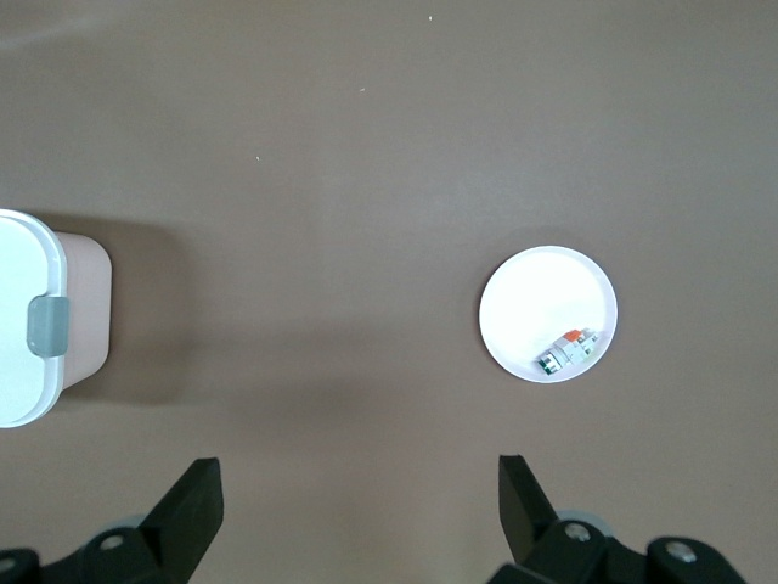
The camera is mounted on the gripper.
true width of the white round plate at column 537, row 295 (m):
0.184
